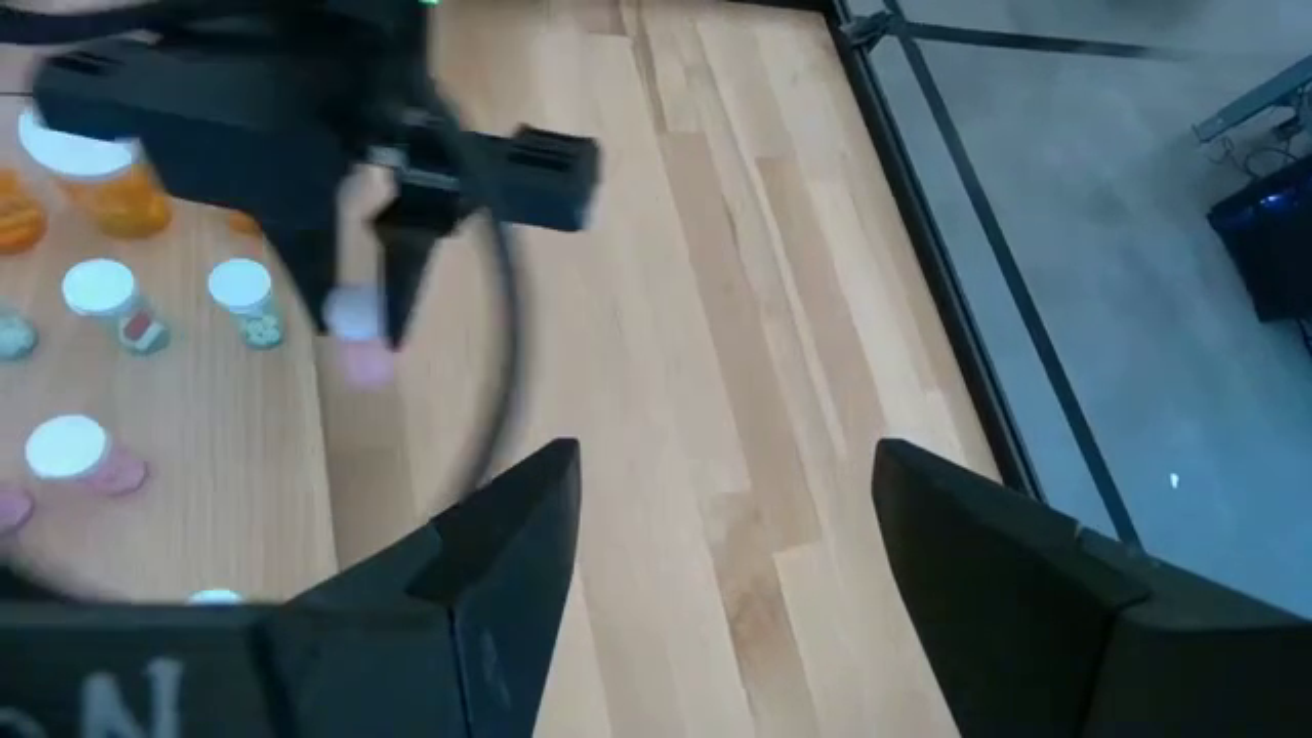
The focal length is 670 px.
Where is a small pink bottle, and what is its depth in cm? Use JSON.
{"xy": [74, 454], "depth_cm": 27.6}
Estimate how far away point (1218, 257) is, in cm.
246.6
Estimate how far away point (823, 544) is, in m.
0.50
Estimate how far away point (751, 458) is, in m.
0.51
